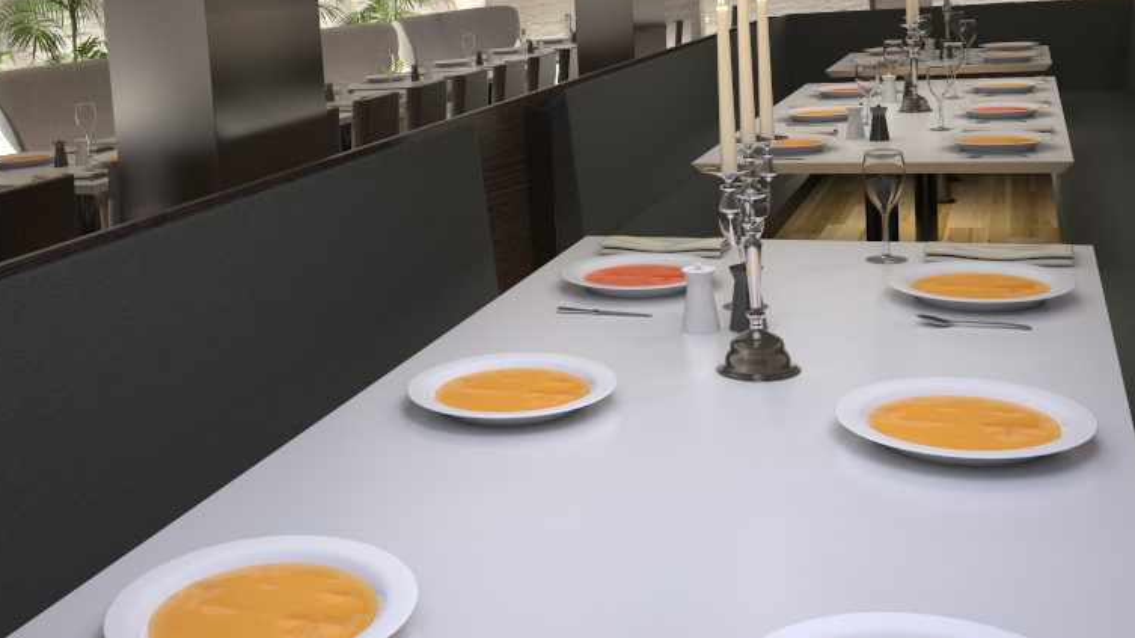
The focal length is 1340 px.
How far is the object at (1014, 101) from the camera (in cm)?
521.0
